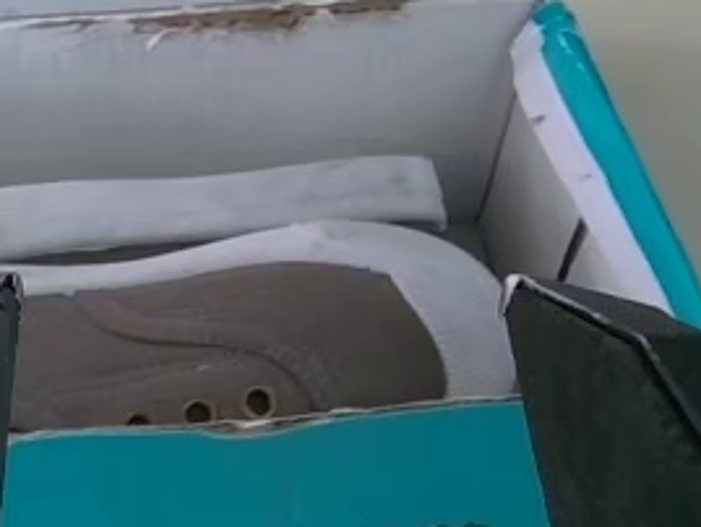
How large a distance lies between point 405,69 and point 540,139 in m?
0.042

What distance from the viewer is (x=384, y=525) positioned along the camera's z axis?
225mm

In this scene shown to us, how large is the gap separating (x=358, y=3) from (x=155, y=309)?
0.329 ft

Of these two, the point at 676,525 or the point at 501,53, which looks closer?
the point at 676,525

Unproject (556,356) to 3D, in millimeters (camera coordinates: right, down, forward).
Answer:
(18, 8, 96)

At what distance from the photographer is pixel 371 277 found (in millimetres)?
242

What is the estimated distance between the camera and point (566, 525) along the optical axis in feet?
0.306

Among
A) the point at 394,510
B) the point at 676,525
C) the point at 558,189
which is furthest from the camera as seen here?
the point at 558,189

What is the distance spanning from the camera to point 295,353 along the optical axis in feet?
0.757

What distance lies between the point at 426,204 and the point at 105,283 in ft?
0.295

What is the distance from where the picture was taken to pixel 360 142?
30.3 centimetres

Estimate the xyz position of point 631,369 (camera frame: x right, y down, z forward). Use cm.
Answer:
(2.1, 0.8, 8.1)

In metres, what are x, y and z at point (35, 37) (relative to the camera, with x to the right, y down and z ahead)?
(-0.083, -0.060, 0.261)

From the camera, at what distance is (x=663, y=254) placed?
0.760 feet

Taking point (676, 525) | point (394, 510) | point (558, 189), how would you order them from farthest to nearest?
1. point (558, 189)
2. point (394, 510)
3. point (676, 525)

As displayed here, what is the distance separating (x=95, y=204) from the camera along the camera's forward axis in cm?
26.3

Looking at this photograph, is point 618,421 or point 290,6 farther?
point 290,6

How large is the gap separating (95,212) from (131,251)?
14 mm

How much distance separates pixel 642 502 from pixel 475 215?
0.253 m

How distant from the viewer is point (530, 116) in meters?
0.276

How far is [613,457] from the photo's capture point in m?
0.084

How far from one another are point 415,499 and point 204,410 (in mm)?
49
